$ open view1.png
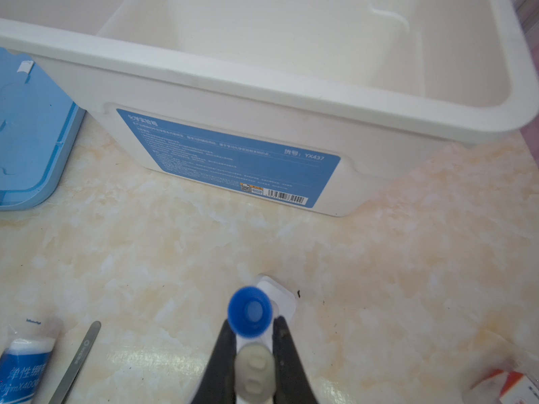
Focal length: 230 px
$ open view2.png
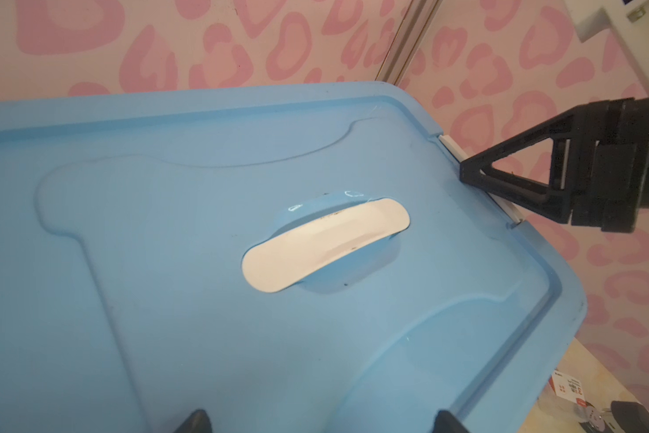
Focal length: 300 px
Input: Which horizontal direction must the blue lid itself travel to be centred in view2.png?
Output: Right
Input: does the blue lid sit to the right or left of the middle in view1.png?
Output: Left
